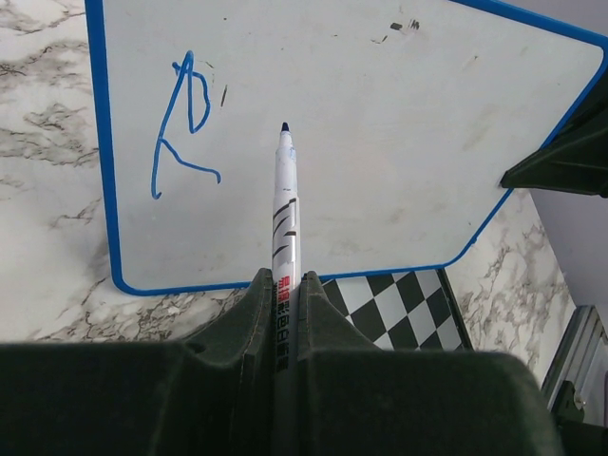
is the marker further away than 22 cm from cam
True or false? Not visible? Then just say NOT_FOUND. false
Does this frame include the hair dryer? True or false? false
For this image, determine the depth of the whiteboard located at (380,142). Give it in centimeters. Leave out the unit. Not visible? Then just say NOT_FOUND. 22.3
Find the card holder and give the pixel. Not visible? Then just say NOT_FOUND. NOT_FOUND
